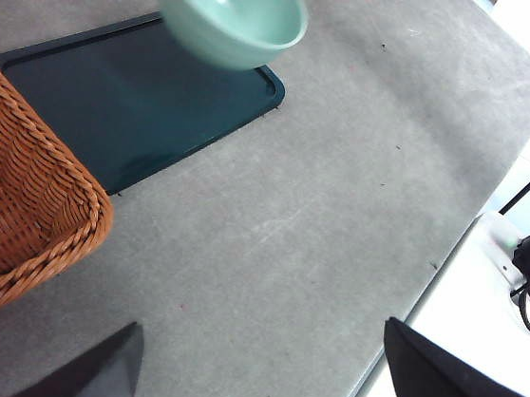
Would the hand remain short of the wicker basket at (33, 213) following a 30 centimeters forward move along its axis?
no
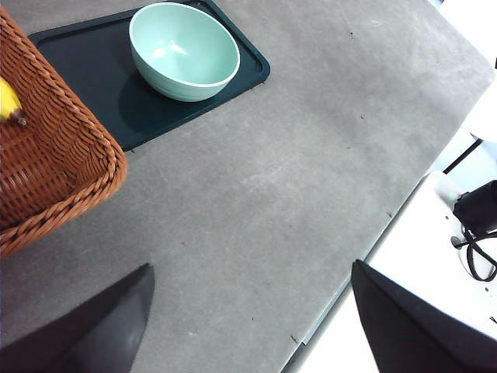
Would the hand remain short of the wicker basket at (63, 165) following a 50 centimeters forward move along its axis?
no
